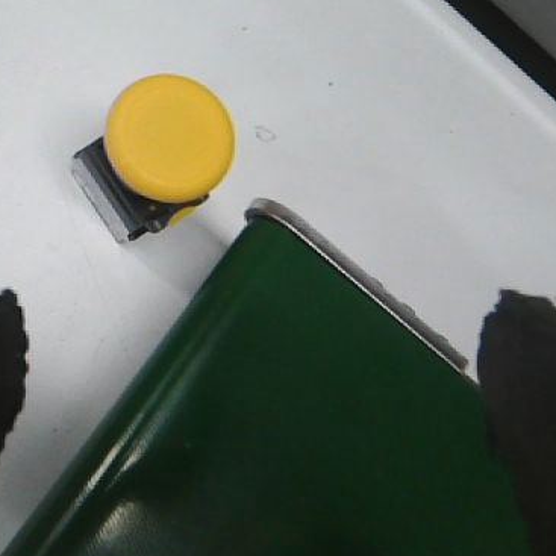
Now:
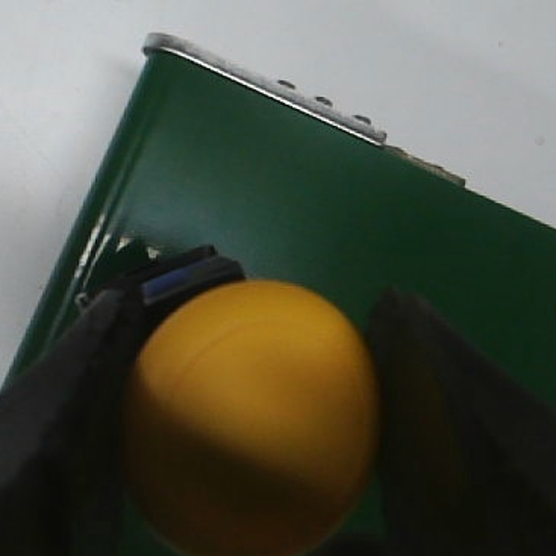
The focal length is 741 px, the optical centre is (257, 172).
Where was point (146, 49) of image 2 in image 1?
[249, 212]
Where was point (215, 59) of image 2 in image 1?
[321, 240]
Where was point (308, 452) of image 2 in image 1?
out of view
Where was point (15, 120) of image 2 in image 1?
[83, 246]
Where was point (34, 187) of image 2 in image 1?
[80, 319]
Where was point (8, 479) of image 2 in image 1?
on the gripper
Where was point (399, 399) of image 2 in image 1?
on the gripper
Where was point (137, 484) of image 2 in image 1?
on the gripper
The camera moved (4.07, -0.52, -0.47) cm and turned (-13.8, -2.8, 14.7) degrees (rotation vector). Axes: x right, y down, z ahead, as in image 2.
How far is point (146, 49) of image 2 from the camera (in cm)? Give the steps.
Match in image 1: (249, 212)
Lens distortion: small
With the camera's turn undone = (249, 212) rotated by (13.8, 2.8, -14.7) degrees = (273, 30)
Parallax in x = 273 − 146 = 127 px
Pixels from centre = 273 − 257 = 16 px
Depth = (focal length × move right − pixels from centre × move ahead) / parallax = (741 × 4.07 − 16 × (-0.47)) / 127 = (3015.87 − (-7.52)) / 127 = 3023.39 / 127 = 23.8 cm
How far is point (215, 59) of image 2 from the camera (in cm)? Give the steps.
Match in image 1: (321, 240)
Lens distortion: small
With the camera's turn undone = (321, 240) rotated by (13.8, 2.8, -14.7) degrees = (351, 39)
Parallax in x = 351 − 215 = 136 px
Pixels from centre = 351 − 257 = 94 px
Depth = (focal length × move right − pixels from centre × move ahead) / parallax = (741 × 4.07 − 94 × (-0.47)) / 136 = (3015.87 − (-44.18)) / 136 = 3060.05 / 136 = 22.5 cm
